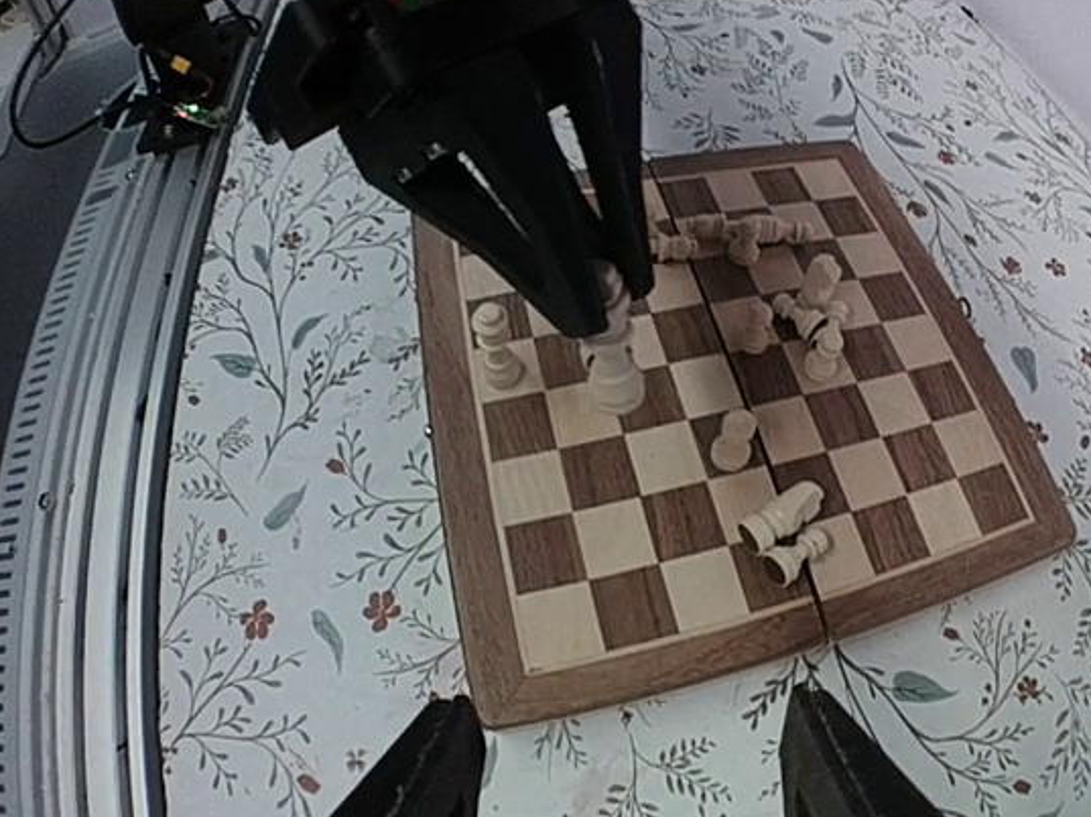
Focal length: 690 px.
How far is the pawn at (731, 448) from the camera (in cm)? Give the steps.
Actual size ~ 2.9 cm
Edges: (726, 472), (741, 411)
Apparent size = sqrt((741 - 726)**2 + (472 - 411)**2) = 63 px
Depth = focal length * actual size / apparent size = 690 * 2.9 / 63 = 31.8 cm
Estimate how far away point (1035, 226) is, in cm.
42.5
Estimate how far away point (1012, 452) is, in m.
0.304
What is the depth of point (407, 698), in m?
0.266
